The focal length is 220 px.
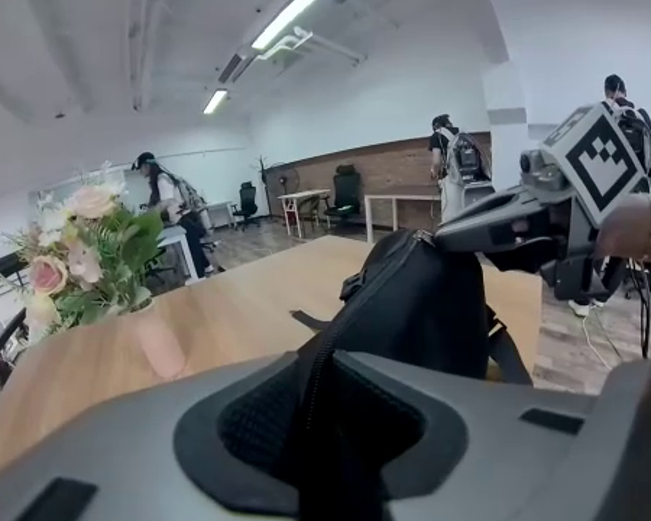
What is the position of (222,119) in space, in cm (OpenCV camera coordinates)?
(-252.9, -347.0, 444.6)

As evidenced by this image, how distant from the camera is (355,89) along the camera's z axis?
282.8 centimetres

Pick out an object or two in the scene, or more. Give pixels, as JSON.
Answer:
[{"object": "bag", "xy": [423, 301]}]

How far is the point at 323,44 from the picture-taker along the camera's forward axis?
6.927 ft

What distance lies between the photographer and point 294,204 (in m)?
3.63

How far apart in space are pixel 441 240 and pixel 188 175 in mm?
5720

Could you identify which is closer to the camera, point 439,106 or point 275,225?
point 439,106

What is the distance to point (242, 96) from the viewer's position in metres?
3.85

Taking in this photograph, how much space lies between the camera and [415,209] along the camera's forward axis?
2966 millimetres

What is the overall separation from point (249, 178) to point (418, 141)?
4129 millimetres

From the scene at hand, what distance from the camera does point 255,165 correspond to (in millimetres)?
5160

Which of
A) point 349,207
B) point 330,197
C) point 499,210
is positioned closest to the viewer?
point 499,210

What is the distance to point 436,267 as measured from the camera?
0.625 feet

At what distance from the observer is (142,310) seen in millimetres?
256

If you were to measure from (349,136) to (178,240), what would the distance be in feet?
9.75

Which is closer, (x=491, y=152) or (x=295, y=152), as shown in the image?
(x=491, y=152)

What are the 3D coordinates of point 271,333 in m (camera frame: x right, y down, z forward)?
(-0.101, 0.138, 0.395)

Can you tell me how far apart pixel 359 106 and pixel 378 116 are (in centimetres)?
38.6
